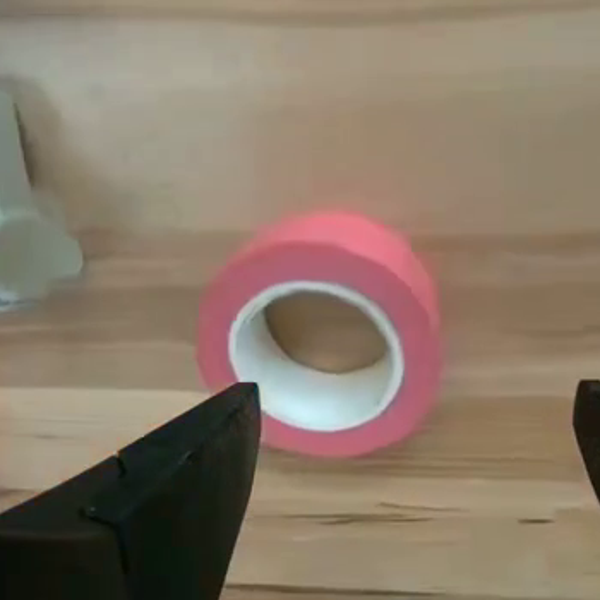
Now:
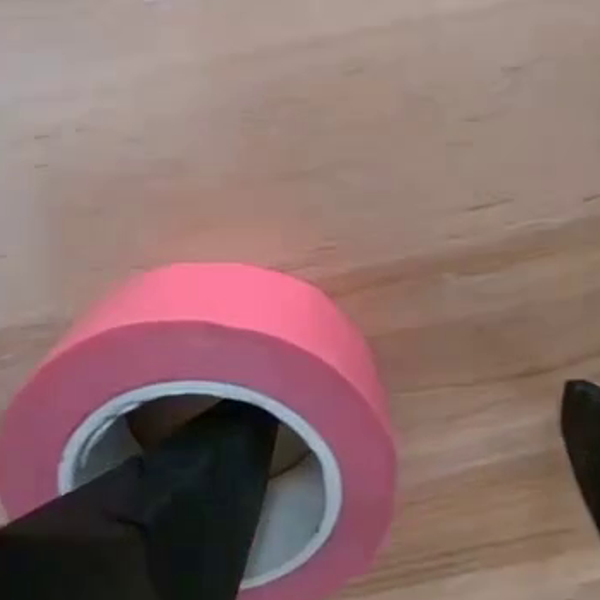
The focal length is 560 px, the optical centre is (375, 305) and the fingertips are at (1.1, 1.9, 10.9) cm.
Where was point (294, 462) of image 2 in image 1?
[376, 357]
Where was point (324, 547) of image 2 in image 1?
[380, 416]
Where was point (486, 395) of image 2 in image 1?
[511, 344]
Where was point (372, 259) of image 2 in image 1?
[450, 231]
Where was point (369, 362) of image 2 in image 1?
[436, 299]
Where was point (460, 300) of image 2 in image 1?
[506, 272]
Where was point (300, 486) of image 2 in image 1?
[377, 372]
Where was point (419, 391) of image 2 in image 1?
[463, 330]
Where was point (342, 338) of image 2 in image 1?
[422, 278]
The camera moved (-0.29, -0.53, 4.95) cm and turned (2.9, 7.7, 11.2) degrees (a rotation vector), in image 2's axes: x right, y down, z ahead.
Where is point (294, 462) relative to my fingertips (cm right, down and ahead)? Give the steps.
Match in image 1: (376, 357)
Lens distortion: small
Corrected for the turn = (376, 357) rotated by (-2.9, -7.7, -11.2) degrees = (314, 392)
Shift in y = 392 - 462 = -70 px
Pixels from centre = 392 - 305 = 87 px
Depth = (focal length * move down - pixels from centre * move ahead) / shift = (560 * (-0.53) - 87 * 4.95) / (-70) = (-296.8 - 430.65) / (-70) = -727.45 / (-70) = 10.4 cm
Right of the camera = (x - centre x) * depth / focal length = (294 - 375) * 10.4 / 560 = -1.5 cm
Down from the camera = (y - centre y) * depth / focal length = (462 - 305) * 10.4 / 560 = 2.9 cm
From the fingertips = (right, down, depth) - fingertips = (-1.5, 2.9, 10.4) - (1.1, 1.9, 10.9) = (-2.6, 1.0, -0.5) cm
Between the fingers? maybe
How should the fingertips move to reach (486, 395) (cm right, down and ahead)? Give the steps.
Match in image 1: (511, 344)
Lens distortion: small
Corrected for the turn = (511, 344) rotated by (-2.9, -7.7, -11.2) degrees = (442, 352)
Shift in x = 442 - 486 = -44 px
Pixels from centre = 442 - 375 = 67 px
Depth = (focal length * move right - pixels from centre * move ahead) / shift = (560 * (-0.29) - 67 * 4.95) / (-44) = (-162.4 - 331.65) / (-44) = -494.05 / (-44) = 11.2 cm
Right of the camera = (x - centre x) * depth / focal length = (486 - 375) * 11.2 / 560 = 2.2 cm
Down from the camera = (y - centre y) * depth / focal length = (395 - 305) * 11.2 / 560 = 1.8 cm
From the fingertips = (right, down, depth) - fingertips = (2.2, 1.8, 11.2) - (1.1, 1.9, 10.9) = (1.1, -0.1, 0.3) cm
Between the fingers? yes
